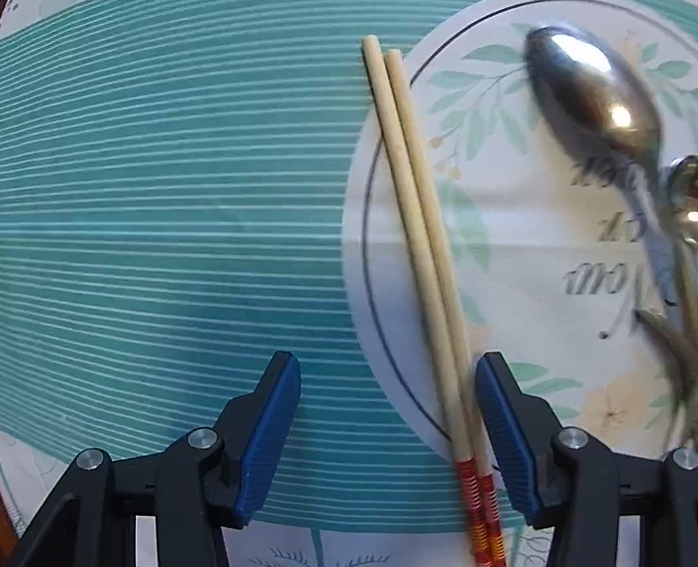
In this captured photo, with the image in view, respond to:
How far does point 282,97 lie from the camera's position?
12.4 centimetres

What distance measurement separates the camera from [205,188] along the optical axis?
12.9 cm

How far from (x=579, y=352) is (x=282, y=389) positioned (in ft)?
0.322

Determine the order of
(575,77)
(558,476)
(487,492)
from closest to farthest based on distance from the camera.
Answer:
(558,476), (575,77), (487,492)

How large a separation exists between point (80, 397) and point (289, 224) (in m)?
0.124

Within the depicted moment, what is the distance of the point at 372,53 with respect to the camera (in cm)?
11.6

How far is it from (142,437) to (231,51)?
153 mm

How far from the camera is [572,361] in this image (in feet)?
0.402

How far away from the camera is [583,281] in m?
0.120

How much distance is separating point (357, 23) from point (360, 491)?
0.166 metres

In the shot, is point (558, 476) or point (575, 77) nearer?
point (558, 476)

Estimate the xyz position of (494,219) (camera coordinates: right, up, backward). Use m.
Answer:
(0.046, 0.020, -0.121)

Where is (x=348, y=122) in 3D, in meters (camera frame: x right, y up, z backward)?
(-0.001, 0.051, -0.123)

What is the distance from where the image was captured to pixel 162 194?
13.1 centimetres

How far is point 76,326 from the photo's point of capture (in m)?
0.141

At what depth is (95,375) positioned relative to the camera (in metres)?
0.142

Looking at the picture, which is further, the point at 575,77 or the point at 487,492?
the point at 487,492

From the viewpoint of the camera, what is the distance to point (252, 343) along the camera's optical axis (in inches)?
5.23

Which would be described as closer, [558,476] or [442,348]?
[558,476]

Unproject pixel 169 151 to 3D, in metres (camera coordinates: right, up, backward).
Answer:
(-0.066, 0.046, -0.130)

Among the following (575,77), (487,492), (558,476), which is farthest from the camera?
(487,492)

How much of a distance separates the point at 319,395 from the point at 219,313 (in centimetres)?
4.3

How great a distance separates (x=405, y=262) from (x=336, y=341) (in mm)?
34
